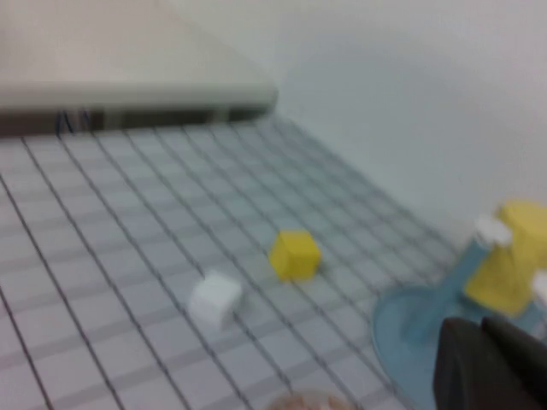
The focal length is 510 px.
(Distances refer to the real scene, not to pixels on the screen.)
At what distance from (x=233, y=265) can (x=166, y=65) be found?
0.42 m

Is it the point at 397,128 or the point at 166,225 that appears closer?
the point at 166,225

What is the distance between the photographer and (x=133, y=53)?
78.6cm

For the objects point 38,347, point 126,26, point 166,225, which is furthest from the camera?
point 126,26

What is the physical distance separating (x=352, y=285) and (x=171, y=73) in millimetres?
443

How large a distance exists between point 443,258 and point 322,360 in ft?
0.81

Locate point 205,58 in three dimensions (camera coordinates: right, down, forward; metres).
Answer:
(-0.099, -0.249, 0.844)

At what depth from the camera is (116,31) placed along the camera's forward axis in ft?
2.75

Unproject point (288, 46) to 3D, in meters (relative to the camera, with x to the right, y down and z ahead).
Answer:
(0.033, -0.250, 0.787)

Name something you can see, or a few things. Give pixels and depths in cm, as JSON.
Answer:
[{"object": "stand", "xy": [402, 328], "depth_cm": 46.6}]

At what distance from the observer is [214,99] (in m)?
0.79

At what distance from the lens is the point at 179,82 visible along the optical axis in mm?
745

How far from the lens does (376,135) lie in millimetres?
700

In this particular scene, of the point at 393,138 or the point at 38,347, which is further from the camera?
the point at 393,138

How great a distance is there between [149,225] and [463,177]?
1.224 feet

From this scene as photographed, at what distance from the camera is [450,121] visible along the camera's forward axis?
2.034 feet

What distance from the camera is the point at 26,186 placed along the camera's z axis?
491 millimetres

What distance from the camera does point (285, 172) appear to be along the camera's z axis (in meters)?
0.66
